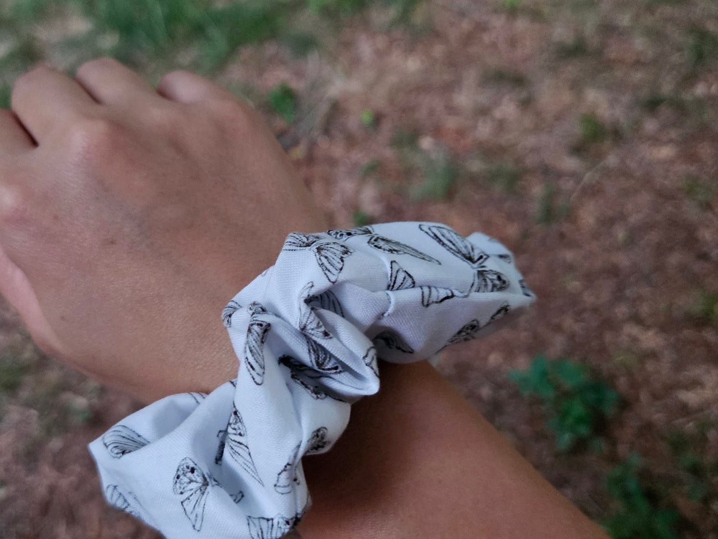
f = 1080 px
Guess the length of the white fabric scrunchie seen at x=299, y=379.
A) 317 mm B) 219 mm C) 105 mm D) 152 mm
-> C
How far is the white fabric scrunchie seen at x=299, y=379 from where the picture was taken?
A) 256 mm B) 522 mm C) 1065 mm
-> A
